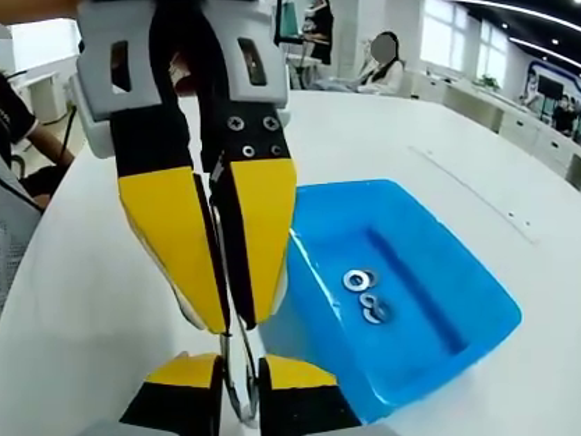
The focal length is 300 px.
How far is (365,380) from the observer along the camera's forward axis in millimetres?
118

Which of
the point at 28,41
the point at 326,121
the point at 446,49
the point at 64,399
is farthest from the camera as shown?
the point at 446,49

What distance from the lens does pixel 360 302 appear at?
20.1cm

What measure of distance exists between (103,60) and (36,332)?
186 millimetres

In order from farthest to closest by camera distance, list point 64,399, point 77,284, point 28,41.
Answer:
point 28,41
point 77,284
point 64,399

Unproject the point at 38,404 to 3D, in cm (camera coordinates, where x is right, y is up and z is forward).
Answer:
(-14.1, -11.1, 9.7)

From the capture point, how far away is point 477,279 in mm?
171

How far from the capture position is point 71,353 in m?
0.134

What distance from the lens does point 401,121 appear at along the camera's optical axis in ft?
2.203

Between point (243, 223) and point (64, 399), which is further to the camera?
point (64, 399)

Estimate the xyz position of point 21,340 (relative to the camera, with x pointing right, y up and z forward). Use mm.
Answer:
(-181, -86, 126)

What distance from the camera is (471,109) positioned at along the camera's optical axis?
8.465 feet

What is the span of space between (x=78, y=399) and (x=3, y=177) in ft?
0.820

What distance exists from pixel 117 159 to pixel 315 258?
0.613ft

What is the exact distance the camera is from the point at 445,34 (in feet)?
13.473

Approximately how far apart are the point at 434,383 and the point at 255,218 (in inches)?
4.16

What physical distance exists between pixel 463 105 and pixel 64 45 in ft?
17.568

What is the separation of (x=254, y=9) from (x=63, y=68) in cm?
477.9

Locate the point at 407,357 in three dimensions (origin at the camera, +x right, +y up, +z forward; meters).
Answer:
(0.080, -0.089, 0.167)

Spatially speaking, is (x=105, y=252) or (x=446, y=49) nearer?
(x=105, y=252)

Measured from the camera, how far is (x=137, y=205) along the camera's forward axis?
6.8 cm

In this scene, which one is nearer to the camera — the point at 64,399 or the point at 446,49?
the point at 64,399

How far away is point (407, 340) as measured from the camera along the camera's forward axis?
0.178 meters
